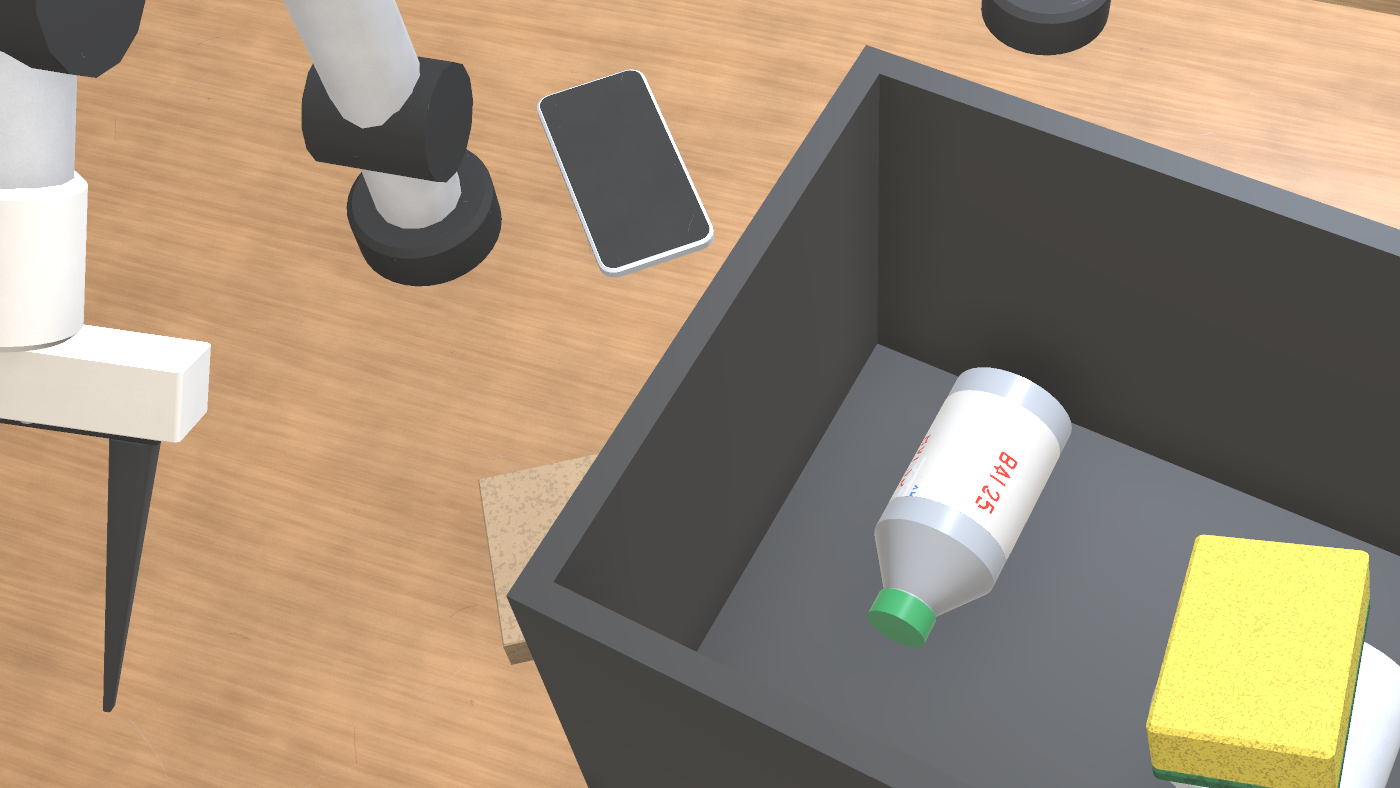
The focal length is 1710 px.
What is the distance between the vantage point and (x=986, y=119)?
2.423 ft

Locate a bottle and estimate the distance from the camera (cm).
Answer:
[964,499], 81.0 cm

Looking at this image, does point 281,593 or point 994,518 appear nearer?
point 994,518

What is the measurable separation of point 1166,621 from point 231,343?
1.748 feet

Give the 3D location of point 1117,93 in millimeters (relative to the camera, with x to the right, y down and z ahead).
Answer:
(248, -178, 1016)

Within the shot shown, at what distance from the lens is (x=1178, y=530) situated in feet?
2.827

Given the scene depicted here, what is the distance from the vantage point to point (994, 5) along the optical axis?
1023mm

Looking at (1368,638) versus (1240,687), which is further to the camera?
(1368,638)

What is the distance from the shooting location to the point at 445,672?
85.8cm

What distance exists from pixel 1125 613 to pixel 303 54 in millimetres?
615

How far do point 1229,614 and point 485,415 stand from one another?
41.4 centimetres

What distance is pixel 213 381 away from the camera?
962mm

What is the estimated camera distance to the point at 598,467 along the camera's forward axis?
0.659 m

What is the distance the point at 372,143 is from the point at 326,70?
53 mm

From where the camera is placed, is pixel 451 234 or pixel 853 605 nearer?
pixel 853 605

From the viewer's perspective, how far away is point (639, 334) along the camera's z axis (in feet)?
3.132

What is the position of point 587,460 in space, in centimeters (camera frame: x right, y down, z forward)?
(-5.8, 3.4, 88.6)

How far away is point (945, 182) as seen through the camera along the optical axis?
0.789m

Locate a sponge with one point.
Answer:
(1261, 666)
